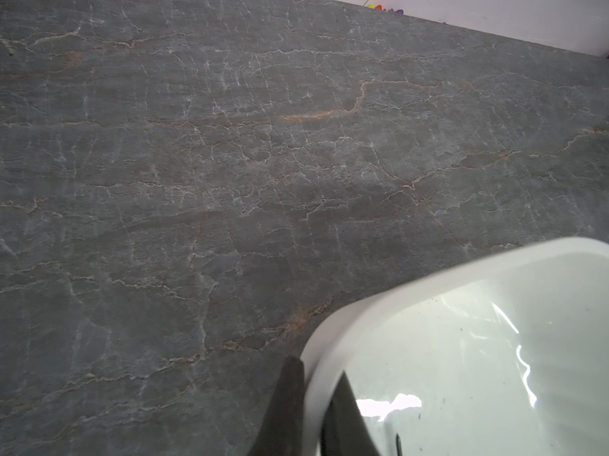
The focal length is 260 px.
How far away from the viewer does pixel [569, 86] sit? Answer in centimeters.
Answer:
35.2 cm
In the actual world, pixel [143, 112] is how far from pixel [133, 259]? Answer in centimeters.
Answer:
12.1 cm
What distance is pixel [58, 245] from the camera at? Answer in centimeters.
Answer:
16.7 cm
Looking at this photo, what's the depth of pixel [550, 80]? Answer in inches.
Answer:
13.7 in
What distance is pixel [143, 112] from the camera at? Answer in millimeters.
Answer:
214 mm
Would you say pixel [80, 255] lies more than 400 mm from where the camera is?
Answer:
no
